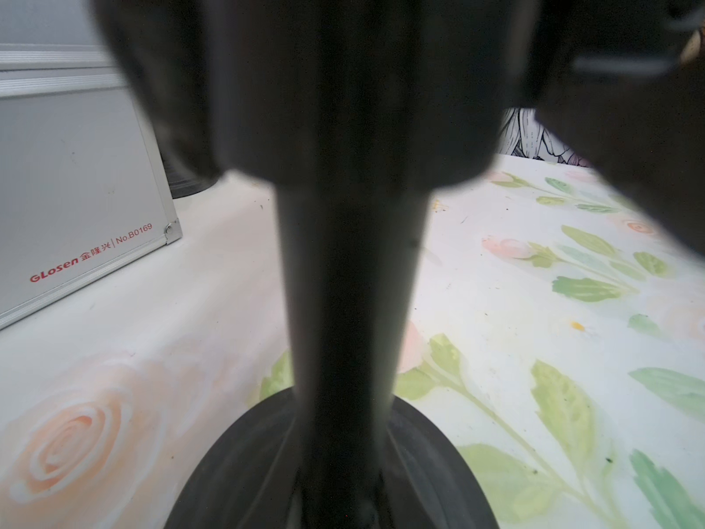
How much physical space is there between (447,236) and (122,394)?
0.261 meters

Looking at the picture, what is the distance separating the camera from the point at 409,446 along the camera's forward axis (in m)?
0.128

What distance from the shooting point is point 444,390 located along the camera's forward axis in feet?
0.514

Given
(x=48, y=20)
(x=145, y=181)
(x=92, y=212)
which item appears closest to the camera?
(x=48, y=20)

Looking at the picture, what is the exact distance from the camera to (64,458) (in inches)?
4.73

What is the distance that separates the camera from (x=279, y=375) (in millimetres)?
157

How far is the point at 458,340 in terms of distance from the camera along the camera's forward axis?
0.184 m

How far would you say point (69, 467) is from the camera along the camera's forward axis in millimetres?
118

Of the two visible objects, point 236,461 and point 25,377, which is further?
point 25,377

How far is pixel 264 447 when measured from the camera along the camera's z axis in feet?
0.402

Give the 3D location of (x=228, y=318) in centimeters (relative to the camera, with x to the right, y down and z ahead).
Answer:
(-7.9, 3.2, 18.5)

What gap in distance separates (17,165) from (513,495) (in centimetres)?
27.4

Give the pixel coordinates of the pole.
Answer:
[348, 297]

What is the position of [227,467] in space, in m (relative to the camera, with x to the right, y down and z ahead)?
(-0.050, 0.075, 0.118)

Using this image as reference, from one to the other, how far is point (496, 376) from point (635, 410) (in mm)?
66

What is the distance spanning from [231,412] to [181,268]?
0.413 feet

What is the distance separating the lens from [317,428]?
5.9 centimetres

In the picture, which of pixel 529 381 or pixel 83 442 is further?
pixel 529 381
